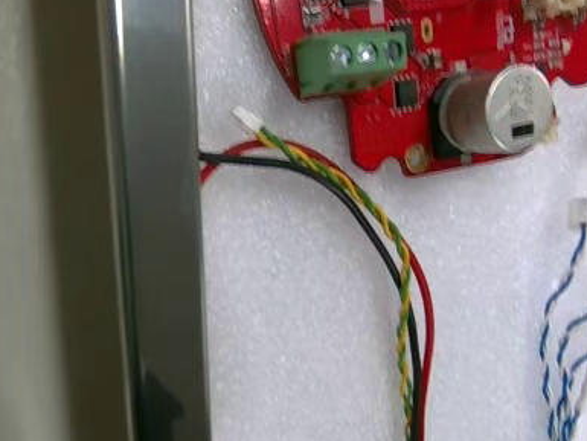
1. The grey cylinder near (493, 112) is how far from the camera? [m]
Roughly 0.111 m.
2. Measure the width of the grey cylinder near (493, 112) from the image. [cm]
1.6 cm, roughly.
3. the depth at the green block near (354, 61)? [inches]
It's roughly 4.2 in from the lens.
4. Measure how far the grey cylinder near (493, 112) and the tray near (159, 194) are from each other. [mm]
Roughly 67 mm in a straight line.
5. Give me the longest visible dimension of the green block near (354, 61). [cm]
It's about 2.0 cm long.
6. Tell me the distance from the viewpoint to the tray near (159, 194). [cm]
8.6 cm, roughly.
